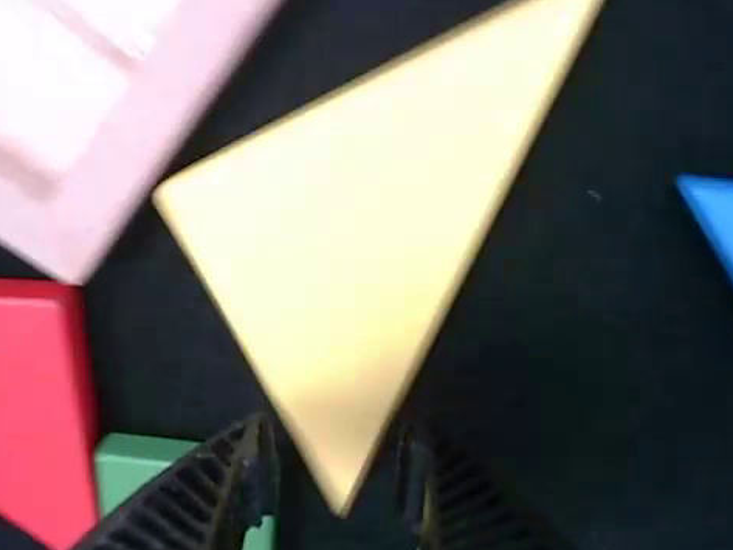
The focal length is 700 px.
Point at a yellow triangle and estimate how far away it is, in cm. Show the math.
Location: (332, 230)
Opposite edges: (249, 136), (475, 250)
Span in the image = √((475 - 249)² + (250 - 136)²) = 253 px
Physical span ≈ 3.9 cm
Depth = focal length · physical span / span in the image = 700 · 3.9 / 253 = 10.8 cm
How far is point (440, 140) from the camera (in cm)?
10.4
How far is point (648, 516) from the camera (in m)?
0.147
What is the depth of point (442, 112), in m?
0.102
